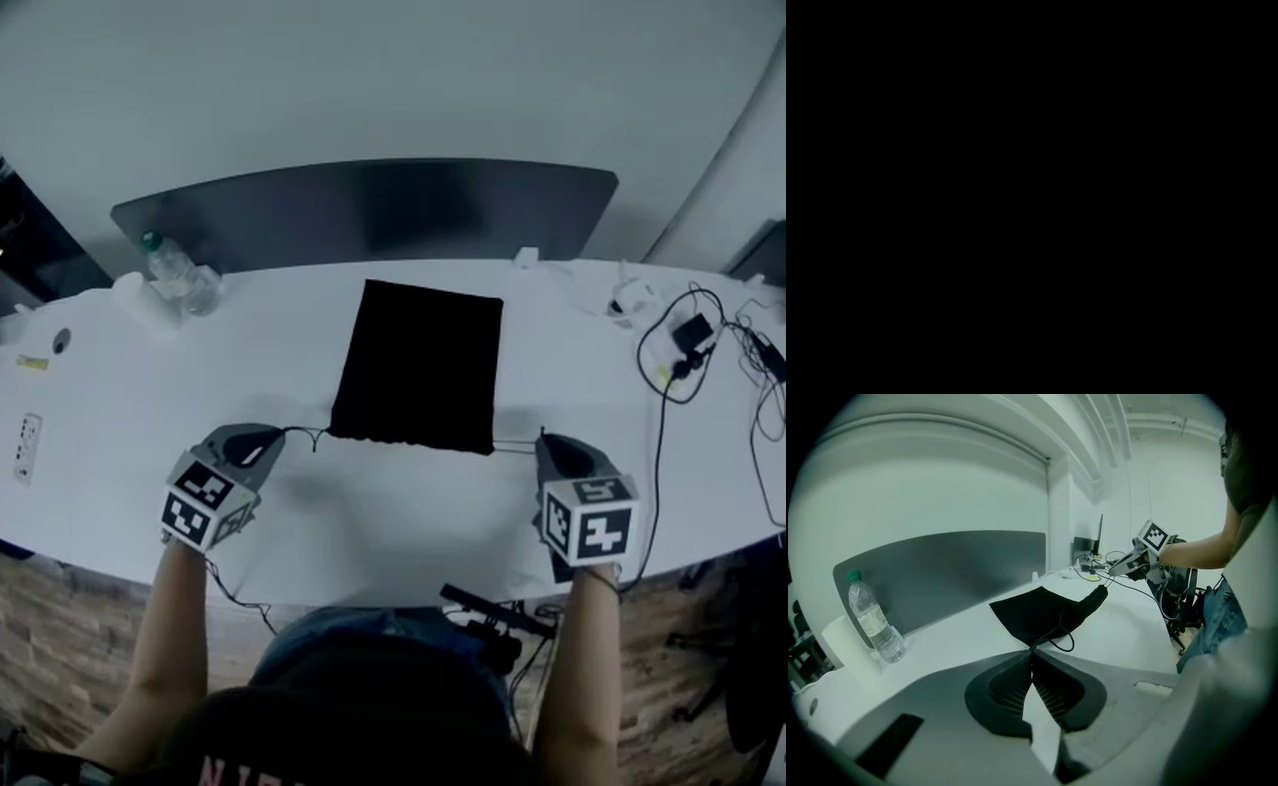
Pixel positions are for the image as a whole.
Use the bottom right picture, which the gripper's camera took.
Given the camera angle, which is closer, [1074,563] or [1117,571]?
[1117,571]

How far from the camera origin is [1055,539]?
1034 mm

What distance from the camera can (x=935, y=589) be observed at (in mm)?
278

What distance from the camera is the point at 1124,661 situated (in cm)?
17.9

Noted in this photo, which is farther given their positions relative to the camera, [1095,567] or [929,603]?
[1095,567]

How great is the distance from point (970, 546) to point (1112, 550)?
192.1cm

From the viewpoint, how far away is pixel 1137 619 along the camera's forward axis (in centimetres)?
29.3

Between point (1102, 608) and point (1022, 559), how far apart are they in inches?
14.97

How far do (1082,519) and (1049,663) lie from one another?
143.5 centimetres

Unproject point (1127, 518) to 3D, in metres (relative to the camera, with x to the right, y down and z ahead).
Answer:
(1.370, -1.051, 1.236)

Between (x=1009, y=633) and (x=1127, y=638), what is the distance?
30.5 cm

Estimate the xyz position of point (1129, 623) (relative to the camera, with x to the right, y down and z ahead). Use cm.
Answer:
(28.4, 9.7, 28.1)

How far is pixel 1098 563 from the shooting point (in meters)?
1.218

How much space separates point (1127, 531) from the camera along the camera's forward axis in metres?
1.306

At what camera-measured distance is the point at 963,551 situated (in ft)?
1.023

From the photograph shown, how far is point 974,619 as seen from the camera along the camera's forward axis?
327 mm

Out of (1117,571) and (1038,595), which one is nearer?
(1117,571)
